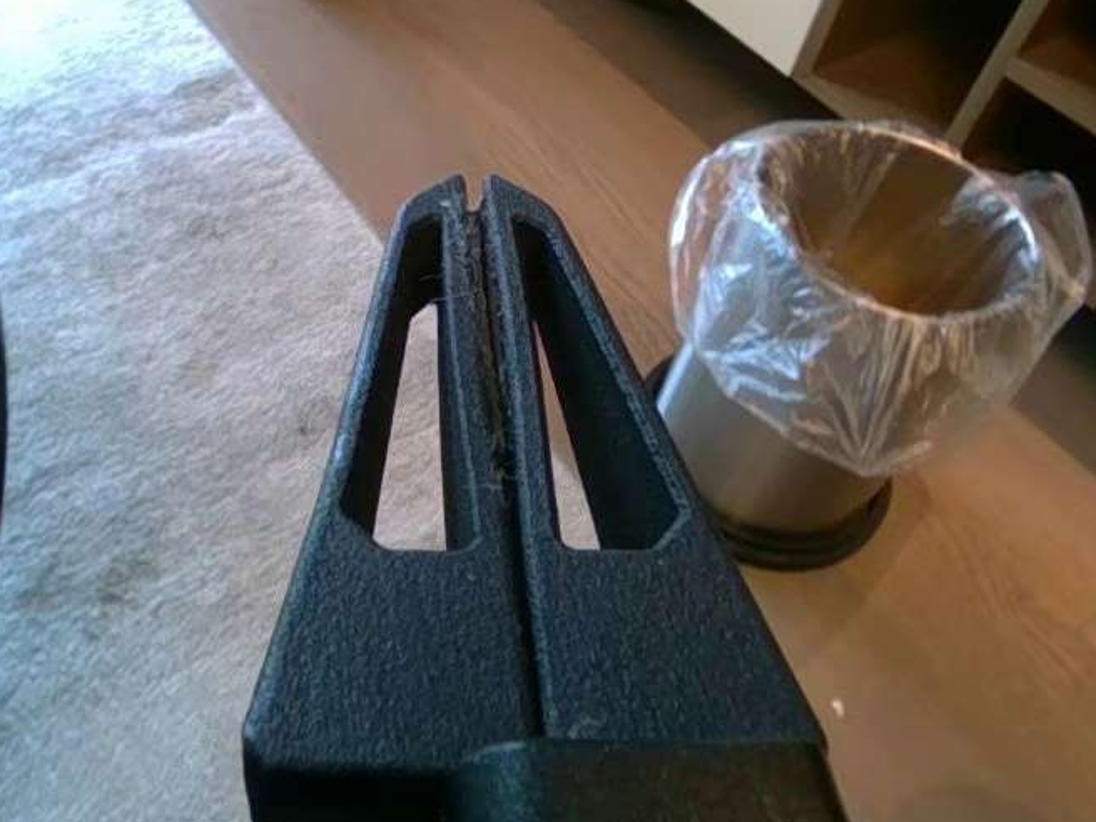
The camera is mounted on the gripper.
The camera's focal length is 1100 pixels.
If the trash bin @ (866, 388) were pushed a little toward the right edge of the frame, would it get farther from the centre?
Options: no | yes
yes
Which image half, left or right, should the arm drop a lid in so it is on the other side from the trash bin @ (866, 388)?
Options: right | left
left
